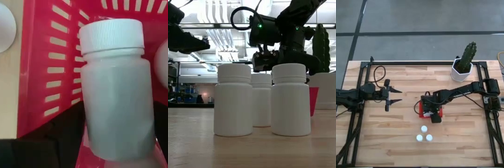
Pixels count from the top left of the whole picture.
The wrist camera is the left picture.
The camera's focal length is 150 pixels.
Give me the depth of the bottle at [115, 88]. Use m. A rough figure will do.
0.08 meters.
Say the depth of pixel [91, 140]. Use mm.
89 millimeters.
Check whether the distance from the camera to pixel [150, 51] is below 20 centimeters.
Yes.
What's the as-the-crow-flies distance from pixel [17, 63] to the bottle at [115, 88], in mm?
90 millimeters.
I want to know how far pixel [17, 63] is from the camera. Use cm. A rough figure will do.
13 centimeters.
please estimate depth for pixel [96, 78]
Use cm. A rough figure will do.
8 centimeters.
